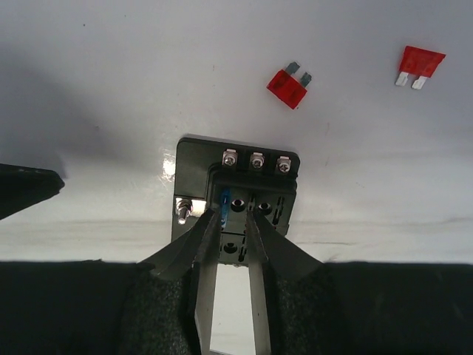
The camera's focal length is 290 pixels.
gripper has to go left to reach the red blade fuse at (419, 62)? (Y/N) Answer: N
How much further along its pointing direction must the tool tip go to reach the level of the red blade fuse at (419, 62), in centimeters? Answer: The red blade fuse at (419, 62) is 5.6cm ahead.
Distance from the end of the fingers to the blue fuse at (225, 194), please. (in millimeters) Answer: approx 14mm
